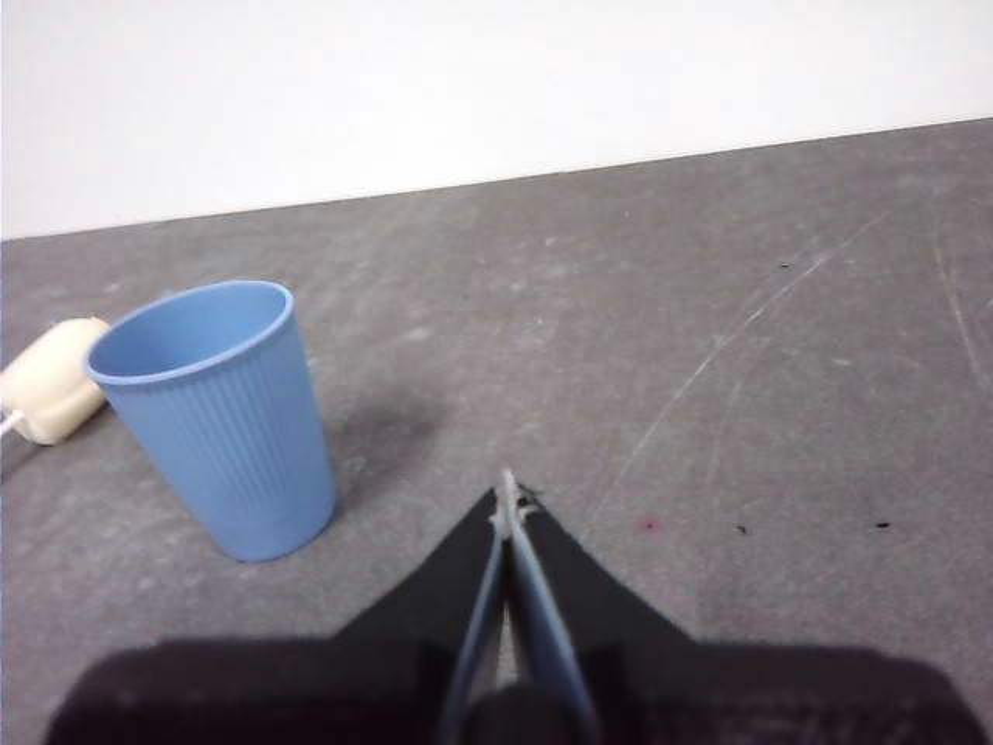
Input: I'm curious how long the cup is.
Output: A ruler laid along the cup would read about 122 millimeters.
